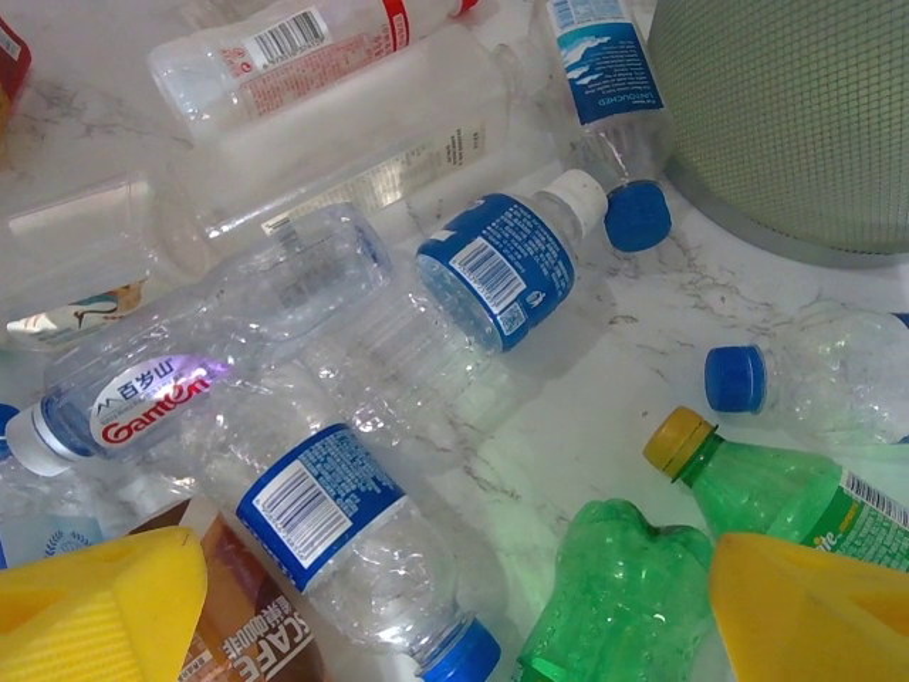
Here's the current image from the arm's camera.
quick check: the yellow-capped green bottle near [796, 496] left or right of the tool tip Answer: right
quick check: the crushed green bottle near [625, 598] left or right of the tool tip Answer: right
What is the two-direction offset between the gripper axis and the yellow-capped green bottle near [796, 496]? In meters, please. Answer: right: 0.126, down: 0.066
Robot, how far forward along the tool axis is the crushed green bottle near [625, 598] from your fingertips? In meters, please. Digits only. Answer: 0.074
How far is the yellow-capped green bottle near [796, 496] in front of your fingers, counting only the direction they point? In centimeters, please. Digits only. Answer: 9.6
